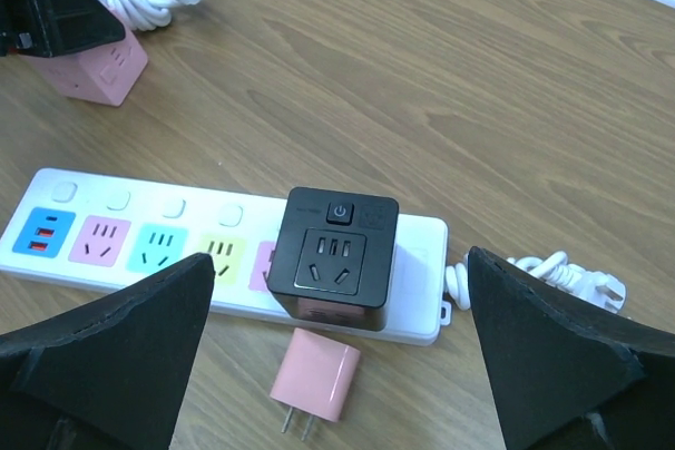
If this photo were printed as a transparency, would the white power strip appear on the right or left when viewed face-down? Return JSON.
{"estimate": "right"}
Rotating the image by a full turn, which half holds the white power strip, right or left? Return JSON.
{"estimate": "left"}
